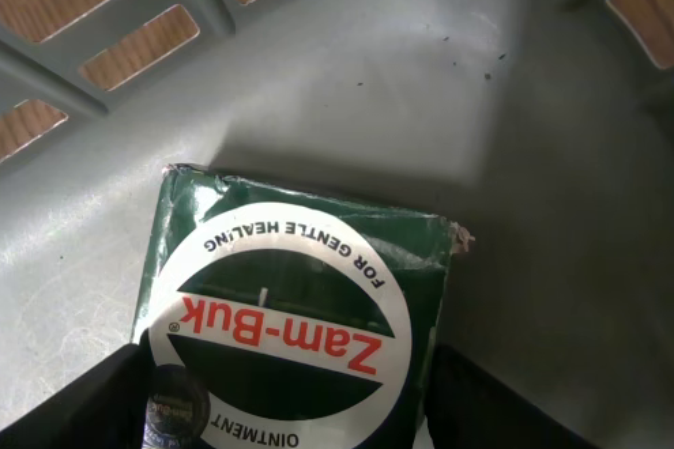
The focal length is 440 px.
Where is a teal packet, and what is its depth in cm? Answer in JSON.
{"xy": [289, 302], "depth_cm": 8.6}
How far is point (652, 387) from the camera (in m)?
0.101
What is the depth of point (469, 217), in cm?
10.7
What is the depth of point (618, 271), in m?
0.102
